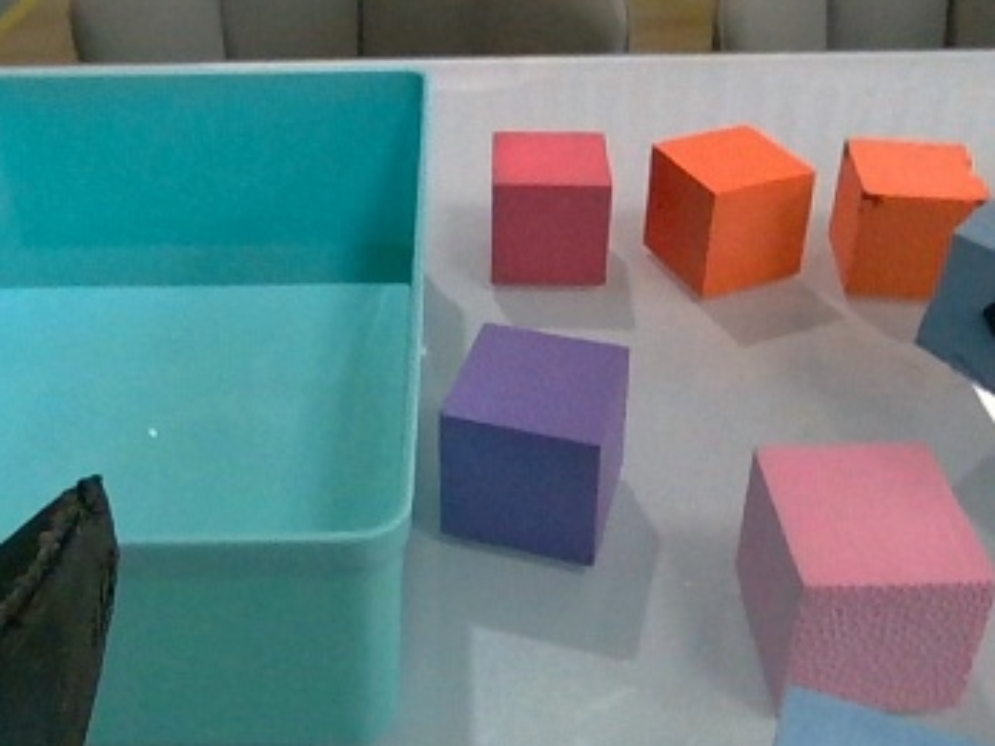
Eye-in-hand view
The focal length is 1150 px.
| gripper advance to level with the held block at (973, 284) (m) | 0.276 |
| the held block at (973, 284) left or right of hand | right |
